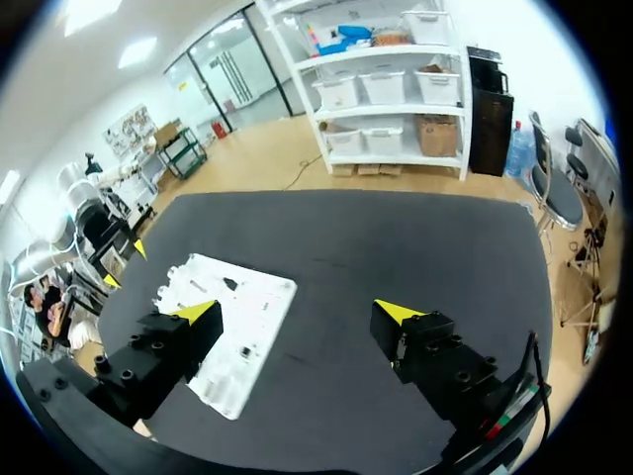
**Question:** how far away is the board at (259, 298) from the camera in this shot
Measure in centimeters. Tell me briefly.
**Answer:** From the lens, the board at (259, 298) is about 33.4cm away.

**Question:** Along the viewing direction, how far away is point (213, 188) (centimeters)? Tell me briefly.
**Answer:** Point (213, 188) has a depth from the camera of 217.7cm.

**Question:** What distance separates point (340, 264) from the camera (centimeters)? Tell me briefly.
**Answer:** Along the camera's viewing axis, point (340, 264) is 33.3cm out.

